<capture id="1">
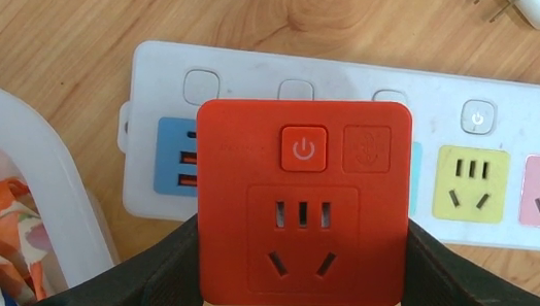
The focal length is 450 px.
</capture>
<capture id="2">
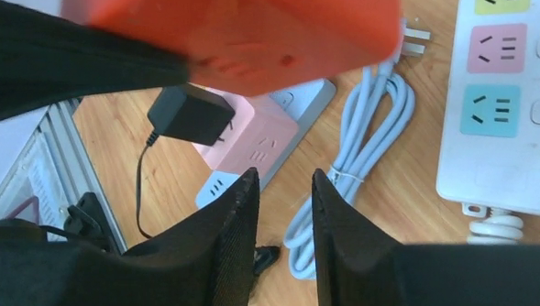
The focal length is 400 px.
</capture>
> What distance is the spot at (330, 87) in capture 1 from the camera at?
approx. 197 millimetres
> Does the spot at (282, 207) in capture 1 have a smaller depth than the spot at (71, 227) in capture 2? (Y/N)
Y
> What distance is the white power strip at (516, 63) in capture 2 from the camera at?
approx. 236 millimetres
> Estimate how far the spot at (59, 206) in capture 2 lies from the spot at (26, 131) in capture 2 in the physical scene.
approx. 175 millimetres
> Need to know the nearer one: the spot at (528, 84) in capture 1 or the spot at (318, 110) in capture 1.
the spot at (318, 110) in capture 1
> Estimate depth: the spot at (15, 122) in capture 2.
approx. 663 millimetres
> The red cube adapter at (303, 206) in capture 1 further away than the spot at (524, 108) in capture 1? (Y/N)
N
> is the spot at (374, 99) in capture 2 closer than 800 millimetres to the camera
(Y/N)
Y
